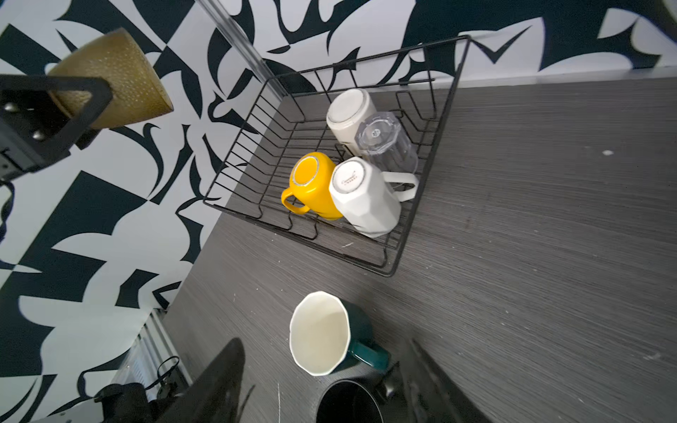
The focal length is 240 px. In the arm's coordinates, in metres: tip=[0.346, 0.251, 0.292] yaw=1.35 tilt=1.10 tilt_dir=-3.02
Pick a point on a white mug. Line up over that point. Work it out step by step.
White mug: at (365, 197)
Where the gripper would land: (446, 360)
Error right in the picture: about -0.034 m
Error up in the picture: about 0.159 m
Picture right, in the arm's axes = (cos(yaw), sin(yaw)) = (cos(1.35), sin(1.35)) = (0.219, 0.976)
Picture up, in the arm's axes = (-sin(yaw), cos(yaw)) = (-0.976, 0.219)
Move = error right * picture right + error up * picture up = -0.034 * (0.219, 0.976) + 0.159 * (-0.976, 0.219) = (-0.163, 0.002) m
Target = tip + move = (0.346, 0.251) + (-0.163, 0.002) = (0.183, 0.253) m
Distance to move = sqrt((-0.163)^2 + 0.002^2) = 0.163 m
Lined up to begin with (within 0.02 m)? 0.163 >= 0.02, so no
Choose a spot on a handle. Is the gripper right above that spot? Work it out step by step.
Handle: at (391, 177)
Where the gripper would land: (446, 360)
Error right in the picture: about -0.006 m
Error up in the picture: about 0.194 m
Picture right, in the arm's axes = (cos(yaw), sin(yaw)) = (cos(1.35), sin(1.35)) = (0.219, 0.976)
Picture up, in the arm's axes = (-sin(yaw), cos(yaw)) = (-0.976, 0.219)
Move = error right * picture right + error up * picture up = -0.006 * (0.219, 0.976) + 0.194 * (-0.976, 0.219) = (-0.191, 0.037) m
Target = tip + move = (0.346, 0.251) + (-0.191, 0.037) = (0.155, 0.288) m
Distance to move = sqrt((-0.191)^2 + 0.037^2) = 0.195 m
Lined up (within 0.02 m)? 0.195 >= 0.02, so no
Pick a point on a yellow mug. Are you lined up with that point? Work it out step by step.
Yellow mug: at (313, 168)
Where the gripper would land: (446, 360)
Error right in the picture: about -0.111 m
Error up in the picture: about 0.232 m
Picture right, in the arm's axes = (cos(yaw), sin(yaw)) = (cos(1.35), sin(1.35)) = (0.219, 0.976)
Picture up, in the arm's axes = (-sin(yaw), cos(yaw)) = (-0.976, 0.219)
Move = error right * picture right + error up * picture up = -0.111 * (0.219, 0.976) + 0.232 * (-0.976, 0.219) = (-0.251, -0.058) m
Target = tip + move = (0.346, 0.251) + (-0.251, -0.058) = (0.095, 0.193) m
Distance to move = sqrt((-0.251)^2 + (-0.058)^2) = 0.258 m
Lined up (within 0.02 m)? 0.258 >= 0.02, so no
